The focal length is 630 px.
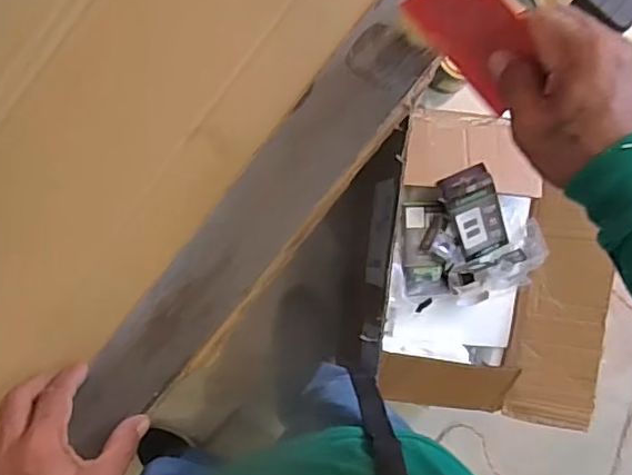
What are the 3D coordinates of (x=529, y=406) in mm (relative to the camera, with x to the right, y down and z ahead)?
(348, 280, 1042)

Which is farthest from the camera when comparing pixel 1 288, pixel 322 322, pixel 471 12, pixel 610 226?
pixel 322 322

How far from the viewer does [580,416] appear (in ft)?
3.341

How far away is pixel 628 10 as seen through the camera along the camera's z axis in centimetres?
119.7

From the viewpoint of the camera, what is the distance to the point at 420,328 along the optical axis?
1034 millimetres

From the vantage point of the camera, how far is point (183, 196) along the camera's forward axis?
498 mm

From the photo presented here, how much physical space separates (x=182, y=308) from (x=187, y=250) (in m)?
0.047

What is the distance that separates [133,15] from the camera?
486 millimetres

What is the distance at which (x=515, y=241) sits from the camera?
1030 mm

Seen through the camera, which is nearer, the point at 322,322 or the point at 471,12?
the point at 471,12

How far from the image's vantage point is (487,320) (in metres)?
1.056

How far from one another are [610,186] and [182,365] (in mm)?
326

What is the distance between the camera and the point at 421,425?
1.283m

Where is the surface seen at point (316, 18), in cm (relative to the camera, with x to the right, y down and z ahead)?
(-0.2, -16.7, 49.6)

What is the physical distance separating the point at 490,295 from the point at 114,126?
0.738m

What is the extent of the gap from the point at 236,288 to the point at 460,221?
570 mm

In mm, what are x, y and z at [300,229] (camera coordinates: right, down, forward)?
(-14, -5, 496)

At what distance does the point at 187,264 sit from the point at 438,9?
261 millimetres

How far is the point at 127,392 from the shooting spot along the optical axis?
49.2 cm

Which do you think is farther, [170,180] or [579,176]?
[170,180]

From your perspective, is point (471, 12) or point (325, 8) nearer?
point (471, 12)

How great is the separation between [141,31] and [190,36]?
0.125ft

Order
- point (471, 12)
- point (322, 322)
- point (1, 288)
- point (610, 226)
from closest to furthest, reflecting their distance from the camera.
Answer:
point (610, 226), point (471, 12), point (1, 288), point (322, 322)
